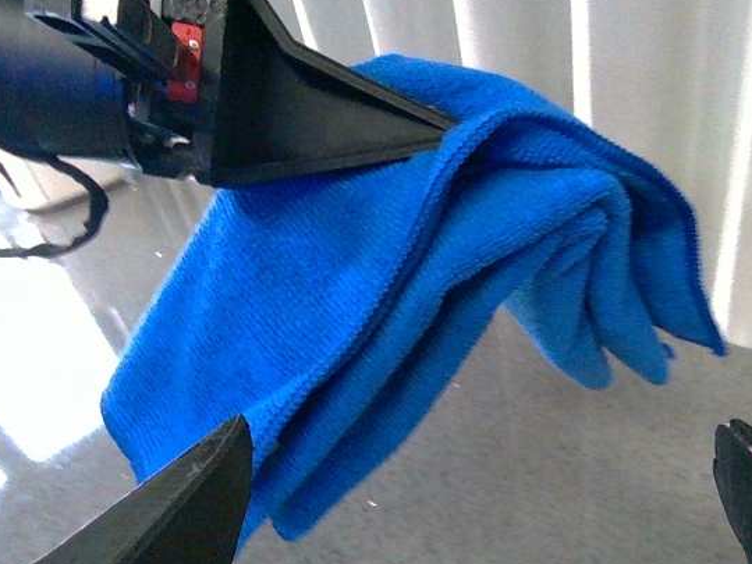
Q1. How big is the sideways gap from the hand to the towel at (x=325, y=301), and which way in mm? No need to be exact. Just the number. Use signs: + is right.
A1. -40

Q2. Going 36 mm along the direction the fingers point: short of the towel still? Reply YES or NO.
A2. YES

